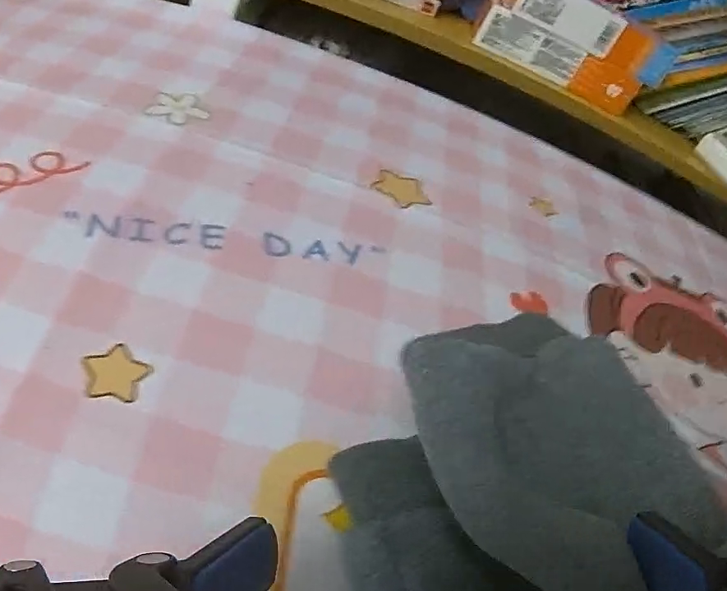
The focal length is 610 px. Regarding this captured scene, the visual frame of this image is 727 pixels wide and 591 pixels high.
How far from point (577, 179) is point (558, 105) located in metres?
0.076

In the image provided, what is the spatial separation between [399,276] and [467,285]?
3.8 cm

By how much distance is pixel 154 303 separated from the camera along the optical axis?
237 mm

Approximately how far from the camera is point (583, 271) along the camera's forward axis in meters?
0.362

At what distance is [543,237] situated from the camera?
37.2 centimetres

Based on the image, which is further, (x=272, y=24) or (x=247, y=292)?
(x=272, y=24)

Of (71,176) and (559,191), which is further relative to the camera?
(559,191)

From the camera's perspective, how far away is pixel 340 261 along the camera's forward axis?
11.43 inches

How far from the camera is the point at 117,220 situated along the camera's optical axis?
0.261 metres

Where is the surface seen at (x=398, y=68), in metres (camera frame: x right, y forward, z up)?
(0.025, 0.513, 0.199)

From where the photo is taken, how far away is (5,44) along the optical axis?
0.335m

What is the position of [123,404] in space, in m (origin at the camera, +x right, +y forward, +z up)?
(-0.085, 0.202, -0.036)

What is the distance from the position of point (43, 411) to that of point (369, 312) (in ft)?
0.473

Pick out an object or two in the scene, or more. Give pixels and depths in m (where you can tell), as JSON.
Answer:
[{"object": "wooden bookshelf", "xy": [619, 129], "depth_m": 0.485}, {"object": "grey knit garment", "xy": [537, 466]}, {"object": "pink checked mat", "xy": [44, 302], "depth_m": 0.219}]

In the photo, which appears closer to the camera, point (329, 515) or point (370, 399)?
point (329, 515)

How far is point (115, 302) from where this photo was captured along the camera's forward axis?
0.758 ft

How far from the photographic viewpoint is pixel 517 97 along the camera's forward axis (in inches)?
20.24

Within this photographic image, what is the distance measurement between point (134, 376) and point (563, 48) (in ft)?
1.355
